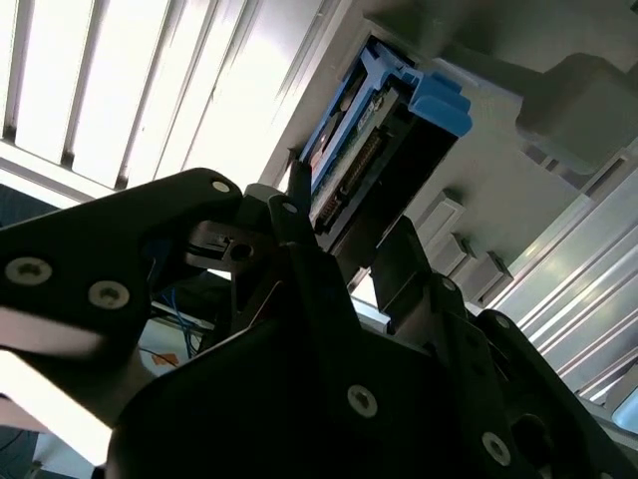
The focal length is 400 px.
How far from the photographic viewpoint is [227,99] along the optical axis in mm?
259

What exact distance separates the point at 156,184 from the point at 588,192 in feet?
0.888

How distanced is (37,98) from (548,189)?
357 millimetres

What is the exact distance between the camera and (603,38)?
0.753ft

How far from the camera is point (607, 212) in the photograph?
0.296 metres

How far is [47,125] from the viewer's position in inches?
10.62

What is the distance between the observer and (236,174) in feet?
0.941

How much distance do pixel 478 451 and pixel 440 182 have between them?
9.10 inches

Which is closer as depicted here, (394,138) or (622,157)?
(394,138)

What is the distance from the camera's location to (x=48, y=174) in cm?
28.8

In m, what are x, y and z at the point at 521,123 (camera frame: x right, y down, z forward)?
(0.068, -0.038, 0.131)

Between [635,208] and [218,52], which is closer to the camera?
[218,52]

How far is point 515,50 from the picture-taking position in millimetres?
234

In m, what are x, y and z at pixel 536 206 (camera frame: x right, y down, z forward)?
(0.159, -0.023, 0.286)

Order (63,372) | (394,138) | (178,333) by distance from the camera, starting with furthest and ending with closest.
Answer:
(178,333)
(394,138)
(63,372)

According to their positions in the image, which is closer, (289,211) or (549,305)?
(289,211)

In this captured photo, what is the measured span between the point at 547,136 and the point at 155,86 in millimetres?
232

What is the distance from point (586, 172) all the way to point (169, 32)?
235mm

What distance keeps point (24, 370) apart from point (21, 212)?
1.483 m

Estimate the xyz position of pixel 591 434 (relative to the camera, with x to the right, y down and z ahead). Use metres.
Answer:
(0.062, 0.045, 0.088)

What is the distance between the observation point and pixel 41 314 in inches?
2.29

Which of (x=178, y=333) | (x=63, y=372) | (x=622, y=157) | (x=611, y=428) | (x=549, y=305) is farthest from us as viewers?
(x=178, y=333)

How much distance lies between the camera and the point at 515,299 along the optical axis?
342 mm
